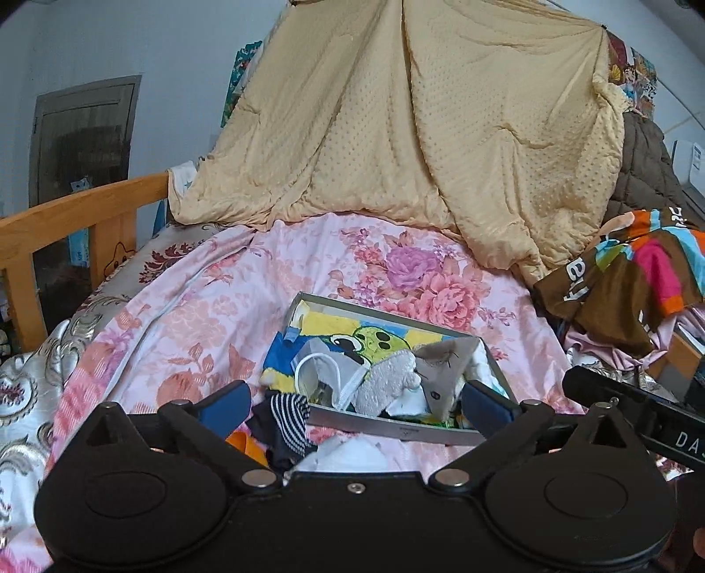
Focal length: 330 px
closer to viewer the shallow metal tray at [397, 430] vs the spot at [208, 281]: The shallow metal tray at [397, 430].
the grey face mask at [327, 374] vs the hanging yellow blanket at [418, 132] farther: The hanging yellow blanket.
depth at the fuzzy grey sock at [387, 384]: 361 mm.
camera depth of the black-and-white striped sock at [286, 419]: 295 mm.
the pink floral bedspread at [219, 317] camera depth: 349 mm.
the pink floral bedspread at [219, 317] / the spot at [533, 241] distance: 685 mm.
distance camera to the spot at [229, 195]: 689 mm.
